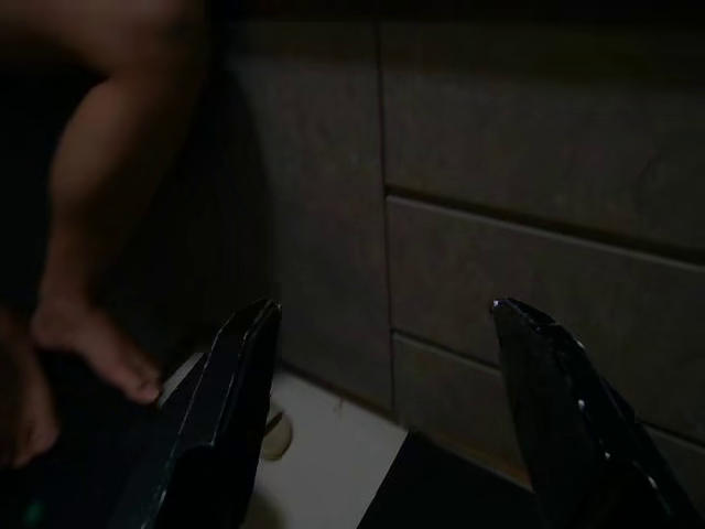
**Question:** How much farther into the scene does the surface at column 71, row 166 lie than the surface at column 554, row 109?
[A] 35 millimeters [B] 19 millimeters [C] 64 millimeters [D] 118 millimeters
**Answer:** [D] 118 millimeters

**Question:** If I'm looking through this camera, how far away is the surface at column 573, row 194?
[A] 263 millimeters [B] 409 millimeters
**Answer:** [B] 409 millimeters

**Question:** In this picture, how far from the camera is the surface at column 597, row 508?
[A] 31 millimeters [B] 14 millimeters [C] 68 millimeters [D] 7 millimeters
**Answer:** [C] 68 millimeters

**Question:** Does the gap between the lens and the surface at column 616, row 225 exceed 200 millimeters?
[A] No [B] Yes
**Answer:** [B] Yes

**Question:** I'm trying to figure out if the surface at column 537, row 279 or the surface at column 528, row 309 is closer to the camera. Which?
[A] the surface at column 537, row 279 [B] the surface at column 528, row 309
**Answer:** [B] the surface at column 528, row 309

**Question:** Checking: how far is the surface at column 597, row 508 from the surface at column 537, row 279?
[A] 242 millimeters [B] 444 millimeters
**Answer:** [B] 444 millimeters

